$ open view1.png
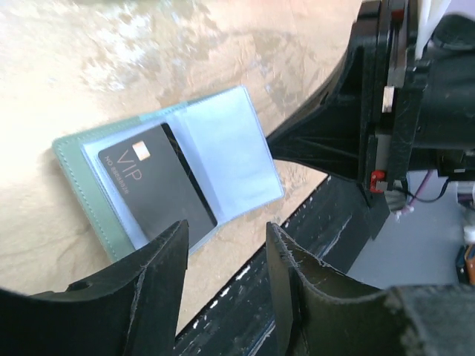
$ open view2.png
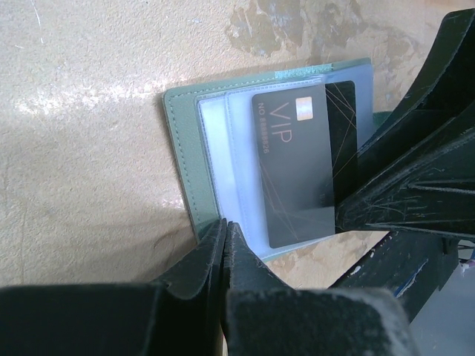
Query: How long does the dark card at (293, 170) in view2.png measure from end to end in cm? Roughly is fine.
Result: 8
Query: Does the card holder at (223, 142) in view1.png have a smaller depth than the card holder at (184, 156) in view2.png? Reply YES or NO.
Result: NO.
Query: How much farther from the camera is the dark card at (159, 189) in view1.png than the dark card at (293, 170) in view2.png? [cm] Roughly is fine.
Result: 4
